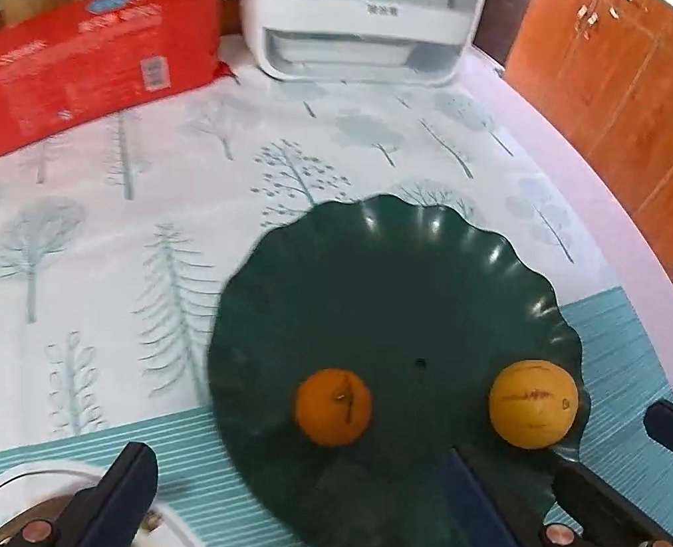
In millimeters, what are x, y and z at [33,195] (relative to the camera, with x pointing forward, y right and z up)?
(289, -265, 82)

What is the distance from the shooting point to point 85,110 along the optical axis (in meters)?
0.340

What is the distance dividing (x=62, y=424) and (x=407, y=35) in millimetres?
463

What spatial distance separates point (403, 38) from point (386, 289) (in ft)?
0.963

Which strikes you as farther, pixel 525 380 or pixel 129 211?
pixel 129 211

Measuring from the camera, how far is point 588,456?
22.8cm

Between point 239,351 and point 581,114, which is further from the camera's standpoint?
point 581,114

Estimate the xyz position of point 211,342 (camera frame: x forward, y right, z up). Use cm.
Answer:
(20.9, -6.7, -3.6)

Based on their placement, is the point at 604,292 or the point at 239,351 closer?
the point at 239,351

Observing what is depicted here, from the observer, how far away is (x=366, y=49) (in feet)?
1.356

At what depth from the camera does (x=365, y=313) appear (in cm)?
25.5

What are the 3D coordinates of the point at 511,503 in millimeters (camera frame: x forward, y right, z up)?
(77, 42, -51)

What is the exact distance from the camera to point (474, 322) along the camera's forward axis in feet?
0.863

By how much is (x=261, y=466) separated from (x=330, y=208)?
0.171 meters

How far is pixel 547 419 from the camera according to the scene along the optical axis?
0.189 meters

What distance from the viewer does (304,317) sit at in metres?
0.243

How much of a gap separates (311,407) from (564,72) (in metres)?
2.049

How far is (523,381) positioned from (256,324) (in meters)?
0.153

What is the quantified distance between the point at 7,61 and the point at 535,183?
0.520 metres

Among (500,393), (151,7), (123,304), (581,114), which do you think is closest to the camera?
(500,393)

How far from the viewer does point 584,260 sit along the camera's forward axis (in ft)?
1.111

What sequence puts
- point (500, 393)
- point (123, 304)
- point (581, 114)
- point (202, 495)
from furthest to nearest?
1. point (581, 114)
2. point (123, 304)
3. point (500, 393)
4. point (202, 495)

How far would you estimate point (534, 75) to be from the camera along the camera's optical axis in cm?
174.3
